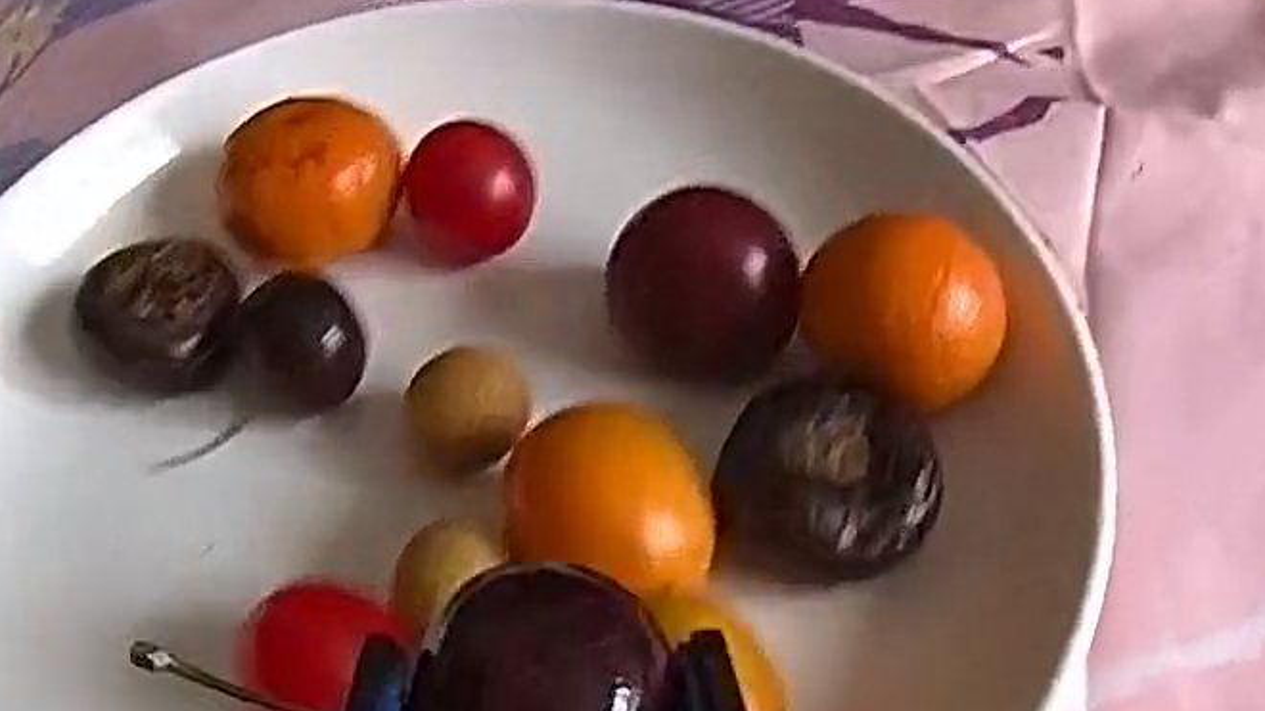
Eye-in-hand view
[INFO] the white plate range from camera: 23.6 centimeters.
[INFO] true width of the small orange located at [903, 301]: 4.0 centimeters.
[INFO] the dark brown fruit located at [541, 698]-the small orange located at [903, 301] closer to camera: The dark brown fruit.
